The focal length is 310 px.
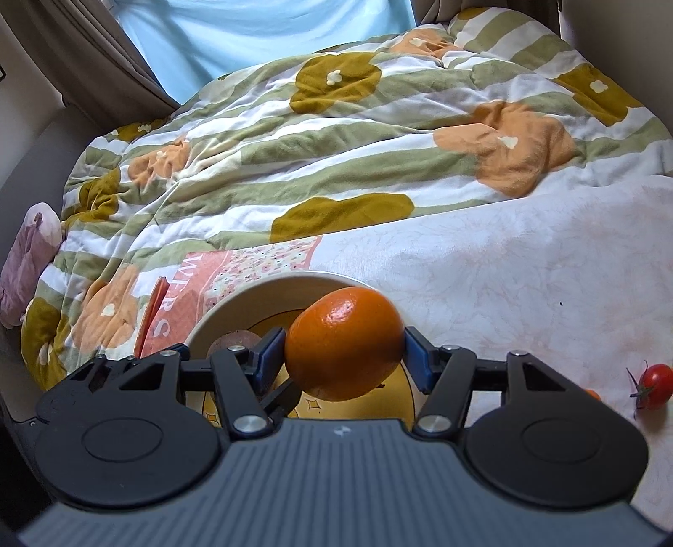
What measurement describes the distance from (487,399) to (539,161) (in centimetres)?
47.3

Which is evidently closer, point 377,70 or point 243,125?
point 377,70

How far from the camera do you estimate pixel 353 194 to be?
548 mm

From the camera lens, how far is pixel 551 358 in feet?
0.548

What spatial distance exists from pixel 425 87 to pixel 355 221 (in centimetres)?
36.1

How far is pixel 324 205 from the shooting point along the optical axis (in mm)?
550

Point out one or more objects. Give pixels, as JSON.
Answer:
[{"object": "kiwi", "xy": [235, 338]}, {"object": "pink plush", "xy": [25, 260]}]

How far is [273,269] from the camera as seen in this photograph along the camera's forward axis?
11.10 inches

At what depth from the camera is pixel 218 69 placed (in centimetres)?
115.1

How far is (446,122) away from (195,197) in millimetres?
603

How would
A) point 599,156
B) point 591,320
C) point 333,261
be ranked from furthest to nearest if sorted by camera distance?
point 599,156 > point 333,261 > point 591,320

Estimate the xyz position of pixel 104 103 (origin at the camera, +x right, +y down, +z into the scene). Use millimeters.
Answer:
(-1071, -706, 993)

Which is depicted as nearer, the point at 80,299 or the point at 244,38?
the point at 80,299

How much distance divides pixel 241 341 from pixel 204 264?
0.580ft

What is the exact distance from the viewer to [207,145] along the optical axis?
0.784 metres

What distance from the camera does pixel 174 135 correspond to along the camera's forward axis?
92.1 cm

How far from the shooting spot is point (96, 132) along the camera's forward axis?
3.419 ft

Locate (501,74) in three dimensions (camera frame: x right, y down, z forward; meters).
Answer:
(0.370, -0.423, 0.557)
